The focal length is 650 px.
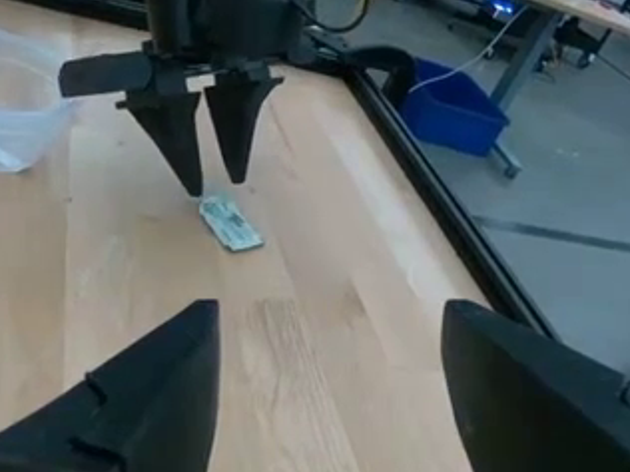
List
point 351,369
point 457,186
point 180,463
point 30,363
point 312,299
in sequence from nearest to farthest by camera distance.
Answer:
point 180,463
point 30,363
point 351,369
point 312,299
point 457,186

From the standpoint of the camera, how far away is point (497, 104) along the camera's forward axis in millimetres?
3012

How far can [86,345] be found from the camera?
31.4 centimetres

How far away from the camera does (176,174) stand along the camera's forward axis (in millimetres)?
417

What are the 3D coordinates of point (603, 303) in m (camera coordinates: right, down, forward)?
(1.029, 0.242, 2.400)

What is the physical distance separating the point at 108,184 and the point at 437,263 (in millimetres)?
253

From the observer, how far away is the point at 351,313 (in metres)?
0.42

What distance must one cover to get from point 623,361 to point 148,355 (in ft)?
7.66

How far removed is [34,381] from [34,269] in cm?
7.4

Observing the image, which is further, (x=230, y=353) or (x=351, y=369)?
(x=351, y=369)

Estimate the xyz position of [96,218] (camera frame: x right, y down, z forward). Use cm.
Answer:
(-13.6, -1.1, 39.0)

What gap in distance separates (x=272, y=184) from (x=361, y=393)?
198mm

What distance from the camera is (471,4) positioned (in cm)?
480.1

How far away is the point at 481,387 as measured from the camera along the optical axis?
93 mm

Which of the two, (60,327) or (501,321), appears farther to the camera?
(60,327)

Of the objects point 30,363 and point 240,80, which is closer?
point 30,363

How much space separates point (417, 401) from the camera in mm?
379

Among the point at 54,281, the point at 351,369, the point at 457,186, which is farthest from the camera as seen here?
the point at 457,186

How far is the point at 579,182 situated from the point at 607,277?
862mm

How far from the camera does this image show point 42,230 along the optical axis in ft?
1.19

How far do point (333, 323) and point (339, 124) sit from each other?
0.29 m

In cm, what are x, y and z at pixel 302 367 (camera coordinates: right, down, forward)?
(-0.8, 7.3, 36.3)

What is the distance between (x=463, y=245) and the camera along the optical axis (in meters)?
0.53
